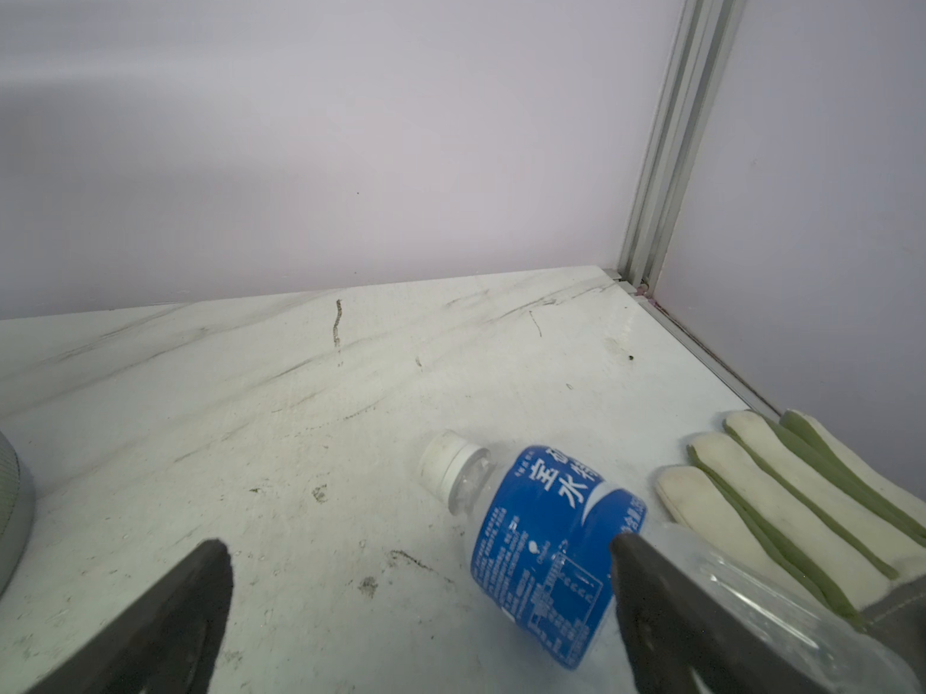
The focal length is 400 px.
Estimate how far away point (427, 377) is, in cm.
29.7
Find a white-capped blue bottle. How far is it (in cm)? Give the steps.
Location: (546, 515)
Endpoints: (494, 600), (610, 484)
Size in pixels = √((610 − 494)² + (600 − 484)²) = 164 px
Physical size ≈ 6.1 cm
Distance from the camera = focal length × physical size / size in pixels = 400 × 6.1 / 164 = 14.9 cm
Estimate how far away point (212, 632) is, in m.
0.088
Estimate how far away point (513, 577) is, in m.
0.146
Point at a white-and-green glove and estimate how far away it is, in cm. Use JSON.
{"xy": [778, 495], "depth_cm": 20.1}
